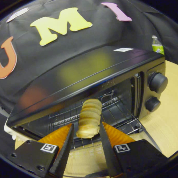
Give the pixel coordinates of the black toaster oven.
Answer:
(85, 74)

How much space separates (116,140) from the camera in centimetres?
7.8

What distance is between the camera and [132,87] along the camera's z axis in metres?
0.115

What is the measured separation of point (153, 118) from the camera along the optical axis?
0.166m

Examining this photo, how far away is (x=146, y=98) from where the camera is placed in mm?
120

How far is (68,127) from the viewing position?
126 mm

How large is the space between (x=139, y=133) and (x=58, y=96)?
20.4 cm

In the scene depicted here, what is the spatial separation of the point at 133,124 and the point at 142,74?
152 mm

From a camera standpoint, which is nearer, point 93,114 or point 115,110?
point 93,114

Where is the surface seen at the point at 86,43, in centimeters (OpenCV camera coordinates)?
(-1.3, -31.8, 44.0)

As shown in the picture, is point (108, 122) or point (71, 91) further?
point (108, 122)

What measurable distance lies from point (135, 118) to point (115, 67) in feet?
0.514

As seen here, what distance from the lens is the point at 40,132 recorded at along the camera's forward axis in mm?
164

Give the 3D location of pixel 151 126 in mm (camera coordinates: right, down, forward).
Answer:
(165, 112, 149)

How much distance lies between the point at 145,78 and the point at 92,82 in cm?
7.6

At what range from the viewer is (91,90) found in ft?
0.273

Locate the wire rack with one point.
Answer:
[119,111]

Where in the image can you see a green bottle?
(157, 45)

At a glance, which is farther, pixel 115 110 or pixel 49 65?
pixel 49 65

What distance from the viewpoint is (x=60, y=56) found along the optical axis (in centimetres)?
43.7

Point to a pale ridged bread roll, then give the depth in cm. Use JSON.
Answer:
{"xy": [89, 120], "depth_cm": 14.4}
